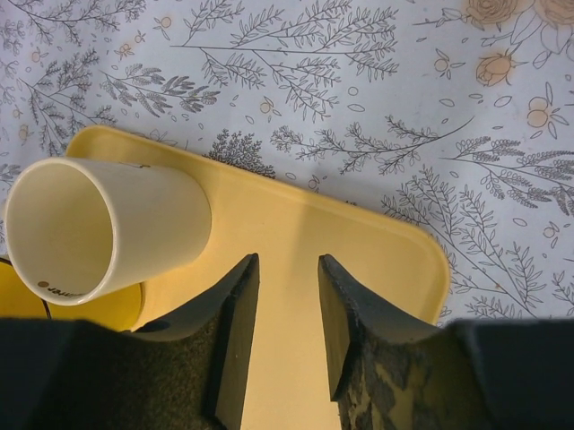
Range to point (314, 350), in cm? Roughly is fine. 25 cm.
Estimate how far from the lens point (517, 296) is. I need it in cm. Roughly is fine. 21 cm.
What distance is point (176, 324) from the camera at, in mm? 75 mm.
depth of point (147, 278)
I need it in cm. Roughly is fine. 22 cm.
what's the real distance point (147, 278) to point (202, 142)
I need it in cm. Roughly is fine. 11 cm.
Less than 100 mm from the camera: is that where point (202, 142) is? Nope.
